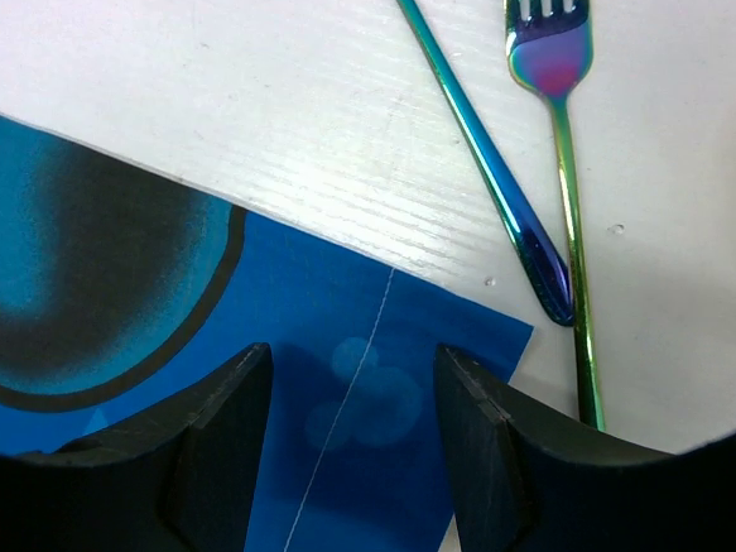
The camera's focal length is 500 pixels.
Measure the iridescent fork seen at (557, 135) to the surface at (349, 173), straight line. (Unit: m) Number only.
0.063

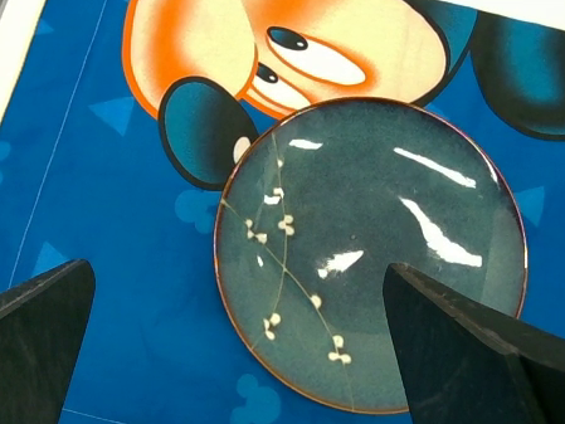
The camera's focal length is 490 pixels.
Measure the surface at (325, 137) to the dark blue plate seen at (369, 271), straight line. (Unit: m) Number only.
0.100

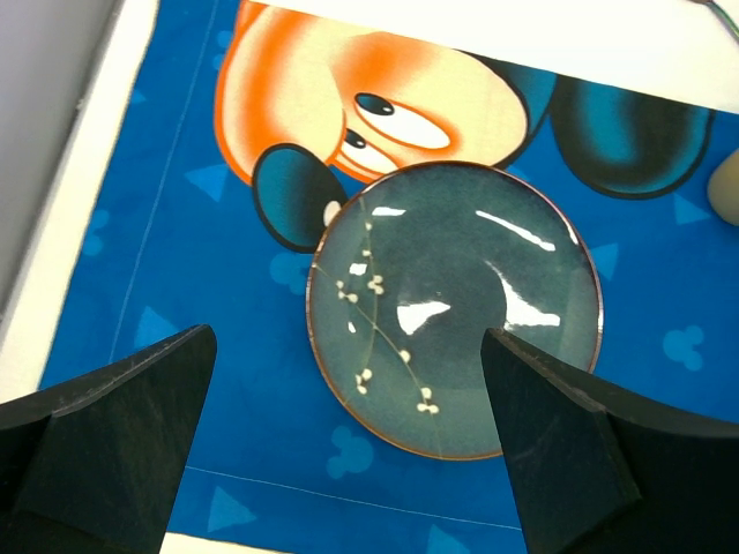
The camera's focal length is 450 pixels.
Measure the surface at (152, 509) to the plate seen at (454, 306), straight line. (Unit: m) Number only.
0.263

